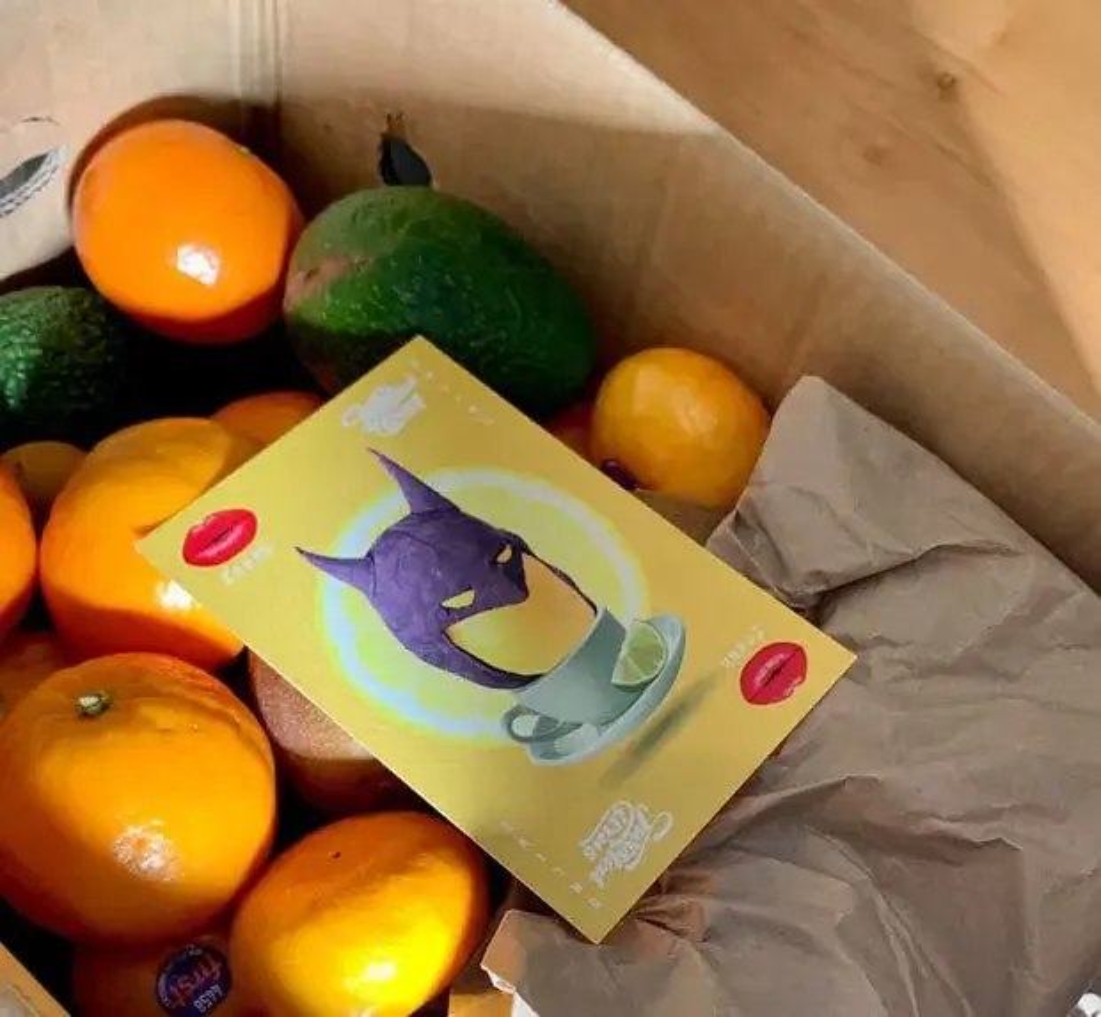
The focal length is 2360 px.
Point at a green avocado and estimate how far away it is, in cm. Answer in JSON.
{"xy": [434, 297], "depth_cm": 68.3}
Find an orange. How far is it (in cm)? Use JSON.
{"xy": [112, 533], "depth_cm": 63.6}
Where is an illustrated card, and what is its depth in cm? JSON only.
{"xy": [505, 627], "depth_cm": 63.4}
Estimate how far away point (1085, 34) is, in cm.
86.6
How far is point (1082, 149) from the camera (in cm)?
84.5
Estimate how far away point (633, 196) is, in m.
0.719
